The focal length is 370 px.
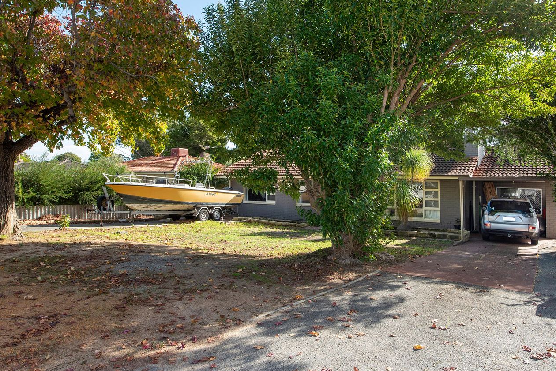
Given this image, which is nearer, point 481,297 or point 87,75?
point 481,297

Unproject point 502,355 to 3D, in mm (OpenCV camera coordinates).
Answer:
(2586, 1961, 4104)

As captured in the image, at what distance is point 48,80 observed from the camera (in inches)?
405

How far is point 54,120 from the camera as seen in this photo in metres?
10.9

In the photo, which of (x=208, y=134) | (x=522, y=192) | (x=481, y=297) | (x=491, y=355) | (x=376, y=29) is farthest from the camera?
(x=208, y=134)

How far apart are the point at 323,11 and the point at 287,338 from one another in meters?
7.02

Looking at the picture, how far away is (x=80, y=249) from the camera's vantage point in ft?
35.4

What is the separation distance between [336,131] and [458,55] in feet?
15.5

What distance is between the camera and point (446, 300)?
20.6 ft

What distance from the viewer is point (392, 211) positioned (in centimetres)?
1798

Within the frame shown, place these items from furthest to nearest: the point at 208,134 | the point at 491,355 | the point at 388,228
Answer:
the point at 208,134 → the point at 388,228 → the point at 491,355

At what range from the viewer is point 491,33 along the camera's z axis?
860 centimetres

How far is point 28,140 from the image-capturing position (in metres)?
11.8

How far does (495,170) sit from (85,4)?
1626 centimetres

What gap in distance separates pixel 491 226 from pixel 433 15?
364 inches

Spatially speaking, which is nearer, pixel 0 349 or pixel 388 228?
pixel 0 349

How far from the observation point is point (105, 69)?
9344 millimetres

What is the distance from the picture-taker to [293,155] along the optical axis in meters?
7.46

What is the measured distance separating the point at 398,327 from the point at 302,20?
22.1ft

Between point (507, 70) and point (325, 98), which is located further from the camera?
point (507, 70)

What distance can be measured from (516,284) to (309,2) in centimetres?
770

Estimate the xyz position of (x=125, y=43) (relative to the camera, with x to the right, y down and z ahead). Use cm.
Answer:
(-354, -334, 907)

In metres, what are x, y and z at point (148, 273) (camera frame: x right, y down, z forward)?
(-2.75, 1.88, 8.24)
